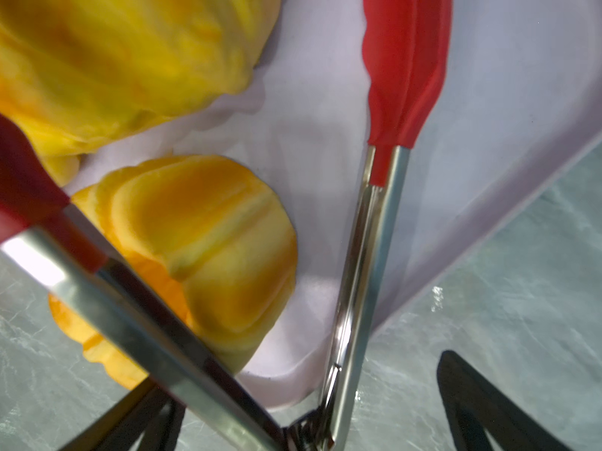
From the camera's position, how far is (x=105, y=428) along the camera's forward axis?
65mm

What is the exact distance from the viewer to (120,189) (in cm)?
8.1

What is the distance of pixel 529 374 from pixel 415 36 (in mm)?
145

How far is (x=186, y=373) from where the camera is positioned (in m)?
0.07

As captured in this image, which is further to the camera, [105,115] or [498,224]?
[498,224]

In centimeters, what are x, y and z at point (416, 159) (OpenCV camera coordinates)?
(4.7, -2.5, 9.9)

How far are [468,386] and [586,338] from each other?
0.08 m

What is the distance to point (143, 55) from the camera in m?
0.07

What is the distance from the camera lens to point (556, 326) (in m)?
0.11

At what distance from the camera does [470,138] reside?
3.70 inches

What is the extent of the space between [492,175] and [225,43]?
10.6cm

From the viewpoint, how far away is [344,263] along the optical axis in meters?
0.12

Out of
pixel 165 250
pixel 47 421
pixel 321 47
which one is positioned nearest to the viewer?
pixel 165 250

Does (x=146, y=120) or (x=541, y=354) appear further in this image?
(x=541, y=354)

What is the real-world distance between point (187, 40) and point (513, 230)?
0.13 metres

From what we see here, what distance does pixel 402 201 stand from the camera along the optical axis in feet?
0.35

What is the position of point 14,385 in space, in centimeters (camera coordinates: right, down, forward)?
(-20.3, 10.6, 19.4)
